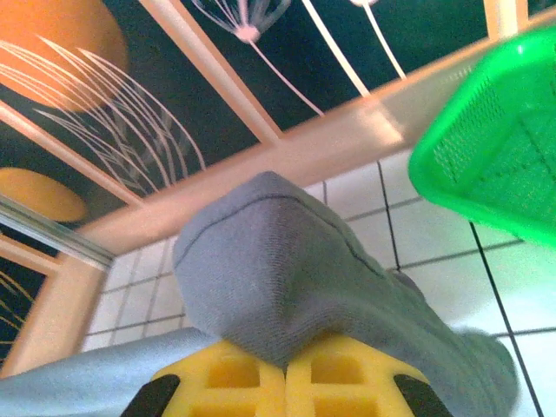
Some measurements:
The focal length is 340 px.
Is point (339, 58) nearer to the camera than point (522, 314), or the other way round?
Point (522, 314).
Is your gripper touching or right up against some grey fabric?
Yes, the grey fabric is right at your gripper's fingers.
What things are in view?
Grey cloth, green basket, yellow gripper fingers, white tiled surface, dark patterned surface
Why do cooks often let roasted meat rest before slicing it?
Resting helps the meat hold on to its juices, so it stays moist when sliced.
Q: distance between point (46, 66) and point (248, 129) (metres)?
~0.304 m.
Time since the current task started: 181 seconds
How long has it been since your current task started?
It has been 181 seconds since the current task started.
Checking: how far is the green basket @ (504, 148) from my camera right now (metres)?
~0.455 m.
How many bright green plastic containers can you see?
Just one.
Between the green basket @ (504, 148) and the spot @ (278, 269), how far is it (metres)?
~0.493 m.
